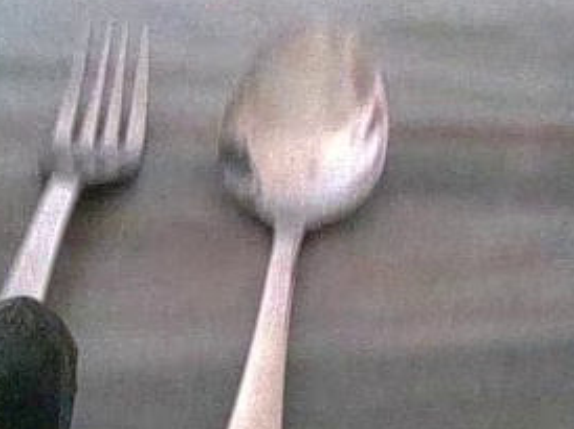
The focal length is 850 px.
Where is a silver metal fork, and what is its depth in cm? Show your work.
Pixel: (89, 149)
Opposite edges: (42, 153), (128, 179)
Apparent span = sqrt((128 - 42)^2 + (179 - 153)^2) = 90 px
True span ≈ 2.0 cm
Depth = focal length * true span / apparent span = 850 * 2.0 / 90 = 18.9 cm
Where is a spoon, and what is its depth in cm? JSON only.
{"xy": [306, 116], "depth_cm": 19.0}
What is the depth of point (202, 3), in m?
0.273
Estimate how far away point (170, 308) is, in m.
0.158
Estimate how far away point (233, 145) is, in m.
0.190
